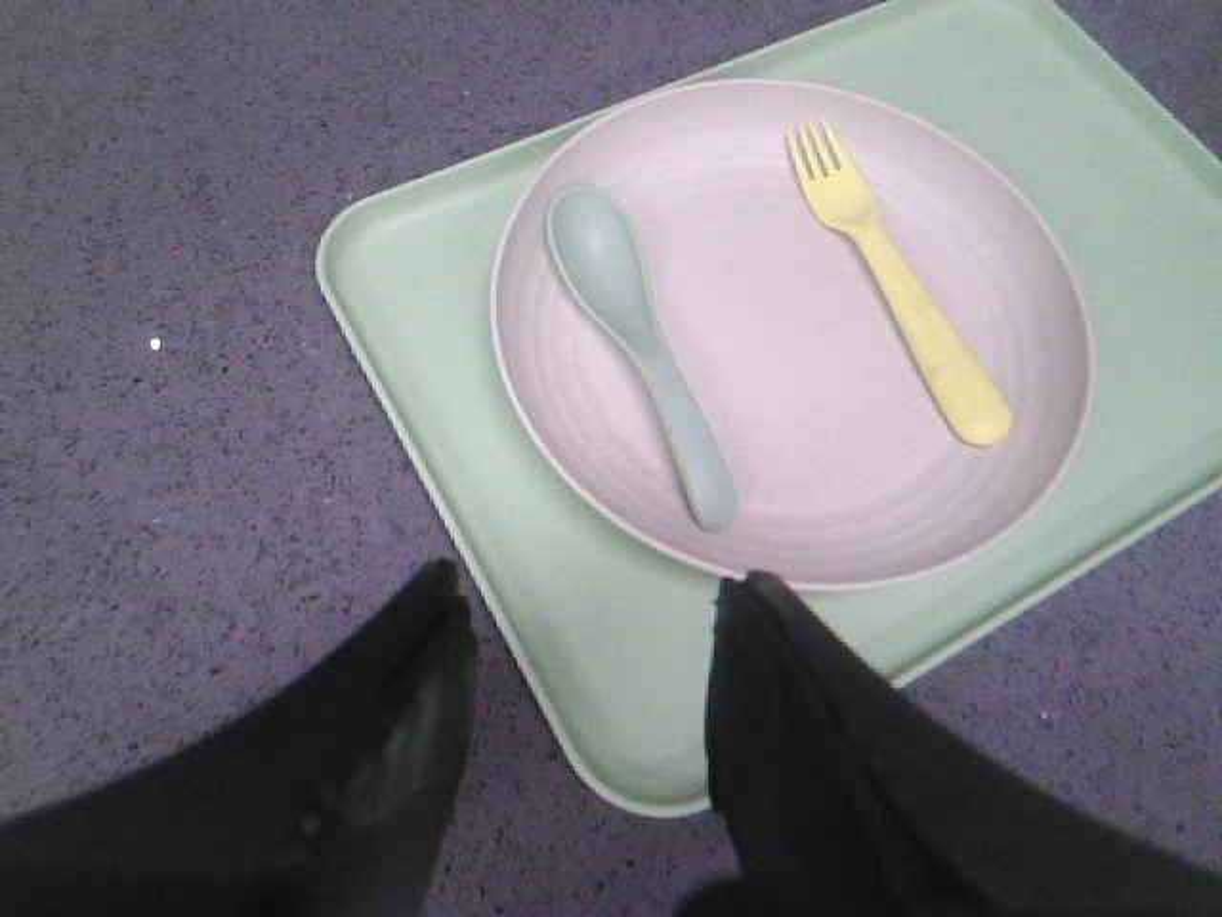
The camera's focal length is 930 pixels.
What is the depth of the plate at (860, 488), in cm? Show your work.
Real size ≈ 22.2 cm
Edges: (493, 283), (1090, 383)
Size in the image = √((1090 − 493)² + (383 − 283)²) = 605 px
Distance from the camera = focal length × real size ÷ size in the image = 930 × 22.2 ÷ 605 = 34.1 cm
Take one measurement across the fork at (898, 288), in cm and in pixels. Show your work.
Real size ≈ 16.0 cm
Edges: (796, 128), (996, 442)
Size in the image = √((996 − 796)² + (442 − 128)²) = 372 px
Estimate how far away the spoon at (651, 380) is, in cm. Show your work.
Real size ≈ 14.6 cm
Edges: (569, 187), (716, 529)
Size in the image = √((716 − 569)² + (529 − 187)²) = 372 px
Distance from the camera = focal length × real size ÷ size in the image = 930 × 14.6 ÷ 372 = 36.5 cm
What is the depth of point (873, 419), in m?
0.363
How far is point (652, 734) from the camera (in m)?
0.303
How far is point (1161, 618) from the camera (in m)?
0.337
